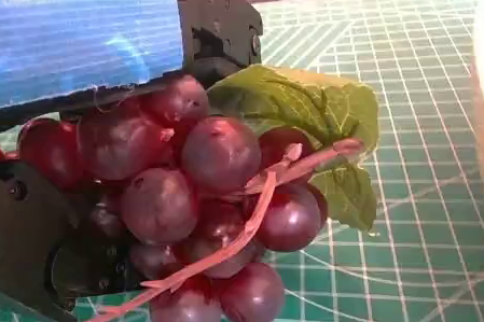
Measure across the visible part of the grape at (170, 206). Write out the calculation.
Physical size: about 1.8 cm
Edge pixels: (120, 206), (198, 206)
Size in the image = 198 - 120 = 78 px
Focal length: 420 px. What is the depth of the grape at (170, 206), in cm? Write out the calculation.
Distance from the camera = focal length * physical size / size in the image = 420 * 1.8 / 78 = 9.7 cm
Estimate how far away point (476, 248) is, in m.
0.13
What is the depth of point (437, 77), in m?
0.20
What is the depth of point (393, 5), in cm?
25.4
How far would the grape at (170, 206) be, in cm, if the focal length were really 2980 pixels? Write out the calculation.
Distance from the camera = focal length * physical size / size in the image = 2980 * 1.8 / 78 = 68.8 cm
